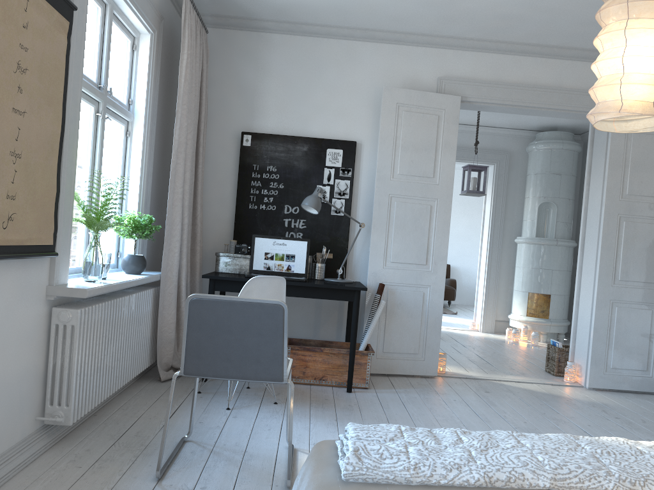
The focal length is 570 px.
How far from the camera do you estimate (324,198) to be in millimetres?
4672

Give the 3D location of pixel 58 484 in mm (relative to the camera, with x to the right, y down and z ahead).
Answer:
(-1070, 914, 2257)

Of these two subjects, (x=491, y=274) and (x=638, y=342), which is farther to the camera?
(x=491, y=274)

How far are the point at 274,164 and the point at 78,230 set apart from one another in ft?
6.13

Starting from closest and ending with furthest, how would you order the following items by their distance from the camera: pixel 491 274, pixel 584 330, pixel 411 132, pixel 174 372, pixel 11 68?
1. pixel 11 68
2. pixel 174 372
3. pixel 411 132
4. pixel 584 330
5. pixel 491 274

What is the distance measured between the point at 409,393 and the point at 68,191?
8.77 ft

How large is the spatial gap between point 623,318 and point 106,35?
4.40 metres

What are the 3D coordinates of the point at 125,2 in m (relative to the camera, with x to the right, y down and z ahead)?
(-1.17, -1.47, 3.29)

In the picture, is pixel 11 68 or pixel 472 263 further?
pixel 472 263

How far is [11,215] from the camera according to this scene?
7.12ft

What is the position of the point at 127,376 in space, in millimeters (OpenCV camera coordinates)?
(-1200, 726, 3404)

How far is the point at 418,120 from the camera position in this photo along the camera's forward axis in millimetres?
4607

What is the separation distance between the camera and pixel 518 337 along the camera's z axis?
7077 millimetres

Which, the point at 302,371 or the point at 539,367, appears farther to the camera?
the point at 539,367

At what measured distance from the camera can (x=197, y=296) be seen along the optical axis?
7.63ft

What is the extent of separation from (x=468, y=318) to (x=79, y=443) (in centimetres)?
769

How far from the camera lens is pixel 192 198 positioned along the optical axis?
4.30 metres

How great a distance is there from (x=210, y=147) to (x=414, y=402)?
2.60 metres

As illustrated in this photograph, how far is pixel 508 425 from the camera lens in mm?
3543

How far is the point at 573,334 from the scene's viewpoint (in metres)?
5.09

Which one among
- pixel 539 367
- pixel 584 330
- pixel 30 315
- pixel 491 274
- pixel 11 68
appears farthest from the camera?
pixel 491 274

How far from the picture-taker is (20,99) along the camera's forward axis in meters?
2.15

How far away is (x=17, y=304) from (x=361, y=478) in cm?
178
